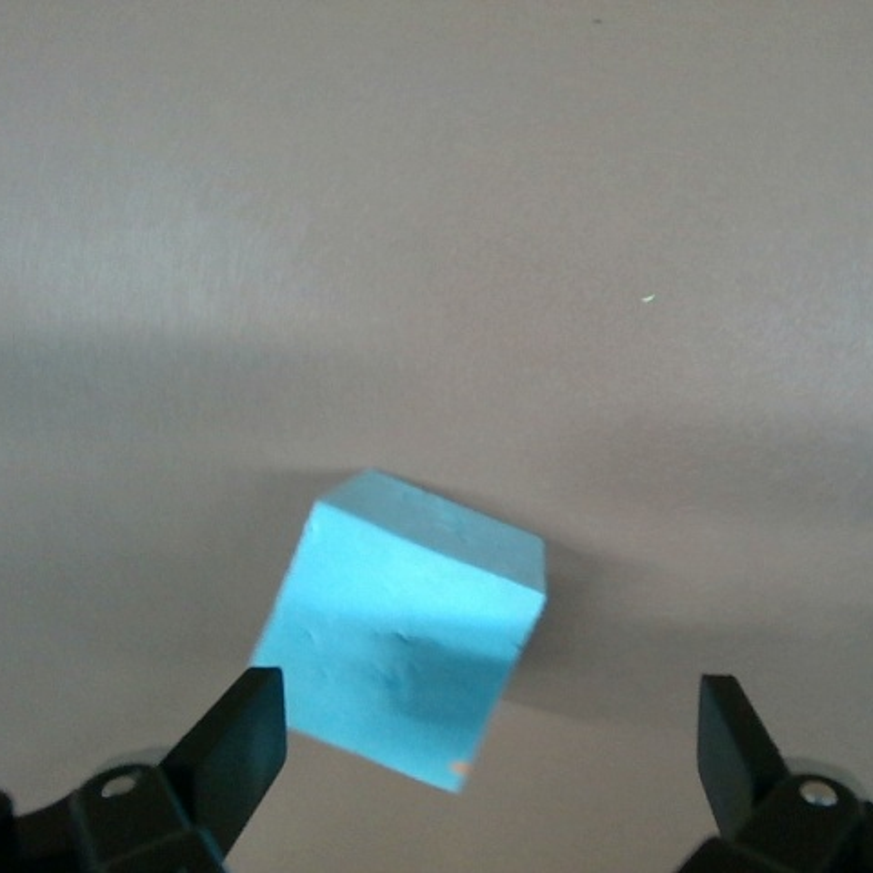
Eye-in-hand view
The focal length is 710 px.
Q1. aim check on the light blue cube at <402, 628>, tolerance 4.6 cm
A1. yes

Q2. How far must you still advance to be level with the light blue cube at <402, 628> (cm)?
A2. About 1.4 cm.

